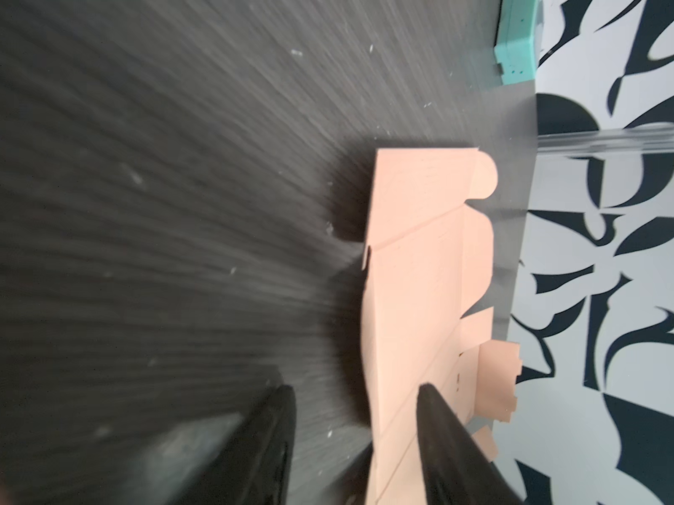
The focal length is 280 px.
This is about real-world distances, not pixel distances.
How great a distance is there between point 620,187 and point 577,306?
0.250m

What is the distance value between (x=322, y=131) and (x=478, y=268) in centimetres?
22.9

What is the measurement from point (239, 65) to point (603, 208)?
0.759 meters

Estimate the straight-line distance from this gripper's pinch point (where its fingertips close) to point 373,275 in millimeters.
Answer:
53

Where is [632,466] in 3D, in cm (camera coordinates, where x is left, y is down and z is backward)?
(-49.1, 33.3, -45.3)

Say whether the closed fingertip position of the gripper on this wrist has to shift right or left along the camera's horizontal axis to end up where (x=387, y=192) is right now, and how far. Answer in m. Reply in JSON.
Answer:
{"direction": "right", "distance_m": 0.018}

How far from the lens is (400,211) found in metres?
0.138

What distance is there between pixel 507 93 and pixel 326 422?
36.2cm

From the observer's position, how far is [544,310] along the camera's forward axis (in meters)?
0.575

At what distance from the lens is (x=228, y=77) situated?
0.232 ft

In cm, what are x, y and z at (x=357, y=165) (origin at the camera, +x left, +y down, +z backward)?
(-0.9, -3.4, -11.5)

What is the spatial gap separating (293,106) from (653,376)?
71.5 cm

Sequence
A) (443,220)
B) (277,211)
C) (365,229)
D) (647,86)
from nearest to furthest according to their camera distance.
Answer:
1. (277,211)
2. (365,229)
3. (443,220)
4. (647,86)

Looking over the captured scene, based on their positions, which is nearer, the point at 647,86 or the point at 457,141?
the point at 457,141

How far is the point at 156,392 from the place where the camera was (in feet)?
0.228

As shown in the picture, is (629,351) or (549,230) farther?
(549,230)

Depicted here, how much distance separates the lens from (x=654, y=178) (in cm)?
51.8

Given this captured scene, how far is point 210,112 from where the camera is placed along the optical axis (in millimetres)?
69

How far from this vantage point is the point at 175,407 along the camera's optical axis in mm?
73

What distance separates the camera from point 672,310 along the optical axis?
1.526ft

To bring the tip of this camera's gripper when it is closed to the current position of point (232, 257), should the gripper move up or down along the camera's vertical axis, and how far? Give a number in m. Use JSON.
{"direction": "up", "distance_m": 0.046}

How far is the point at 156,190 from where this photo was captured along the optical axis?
6.3cm

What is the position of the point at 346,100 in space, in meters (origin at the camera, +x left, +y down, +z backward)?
(-0.004, -0.054, -0.104)

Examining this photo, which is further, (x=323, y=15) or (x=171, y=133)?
(x=323, y=15)

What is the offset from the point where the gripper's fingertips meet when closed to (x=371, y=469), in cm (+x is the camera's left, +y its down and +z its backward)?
(-1.3, 5.7, -5.3)

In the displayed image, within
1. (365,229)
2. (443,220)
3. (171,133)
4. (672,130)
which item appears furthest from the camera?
(672,130)

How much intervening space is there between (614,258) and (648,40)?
35.1 centimetres
